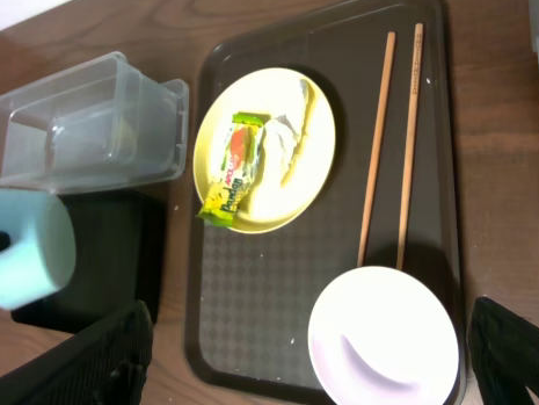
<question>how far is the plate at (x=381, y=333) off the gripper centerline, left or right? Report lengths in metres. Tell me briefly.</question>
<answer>For the plate at (x=381, y=333): 0.069 meters right.</answer>
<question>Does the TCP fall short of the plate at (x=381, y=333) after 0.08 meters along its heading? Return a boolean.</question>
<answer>true</answer>
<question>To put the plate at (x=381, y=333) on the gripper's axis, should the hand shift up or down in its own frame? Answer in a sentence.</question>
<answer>Move the gripper down.</answer>
